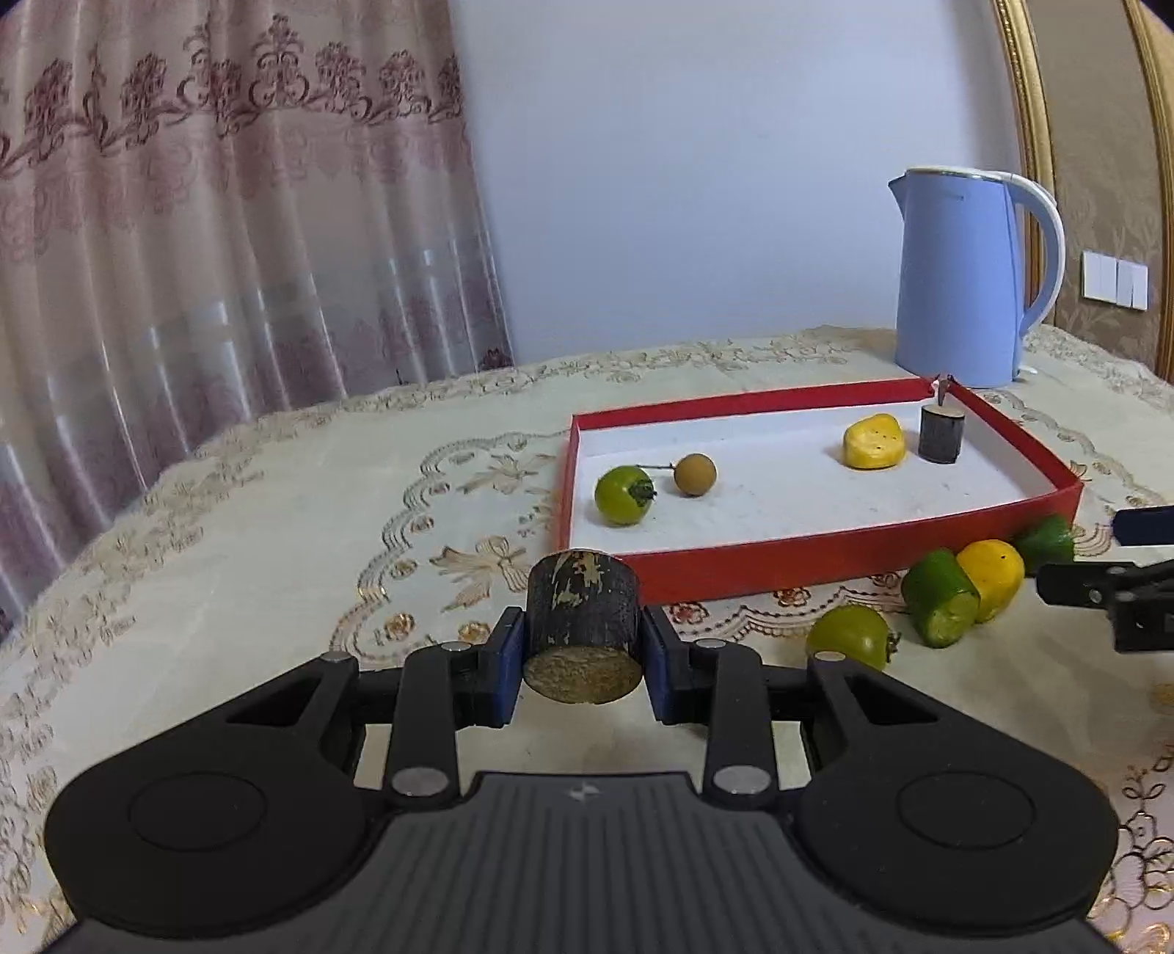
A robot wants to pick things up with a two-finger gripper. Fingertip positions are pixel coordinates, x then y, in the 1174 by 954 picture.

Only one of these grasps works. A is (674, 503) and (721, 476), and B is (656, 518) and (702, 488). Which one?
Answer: A

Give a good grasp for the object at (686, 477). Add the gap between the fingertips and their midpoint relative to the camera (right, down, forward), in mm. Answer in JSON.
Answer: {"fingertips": [[658, 476], [737, 502]], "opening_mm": 62, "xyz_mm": [71, 1, 342]}

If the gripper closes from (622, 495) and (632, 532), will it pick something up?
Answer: Yes

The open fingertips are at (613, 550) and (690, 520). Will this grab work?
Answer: No

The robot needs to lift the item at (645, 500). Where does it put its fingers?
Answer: [[585, 515], [670, 509]]

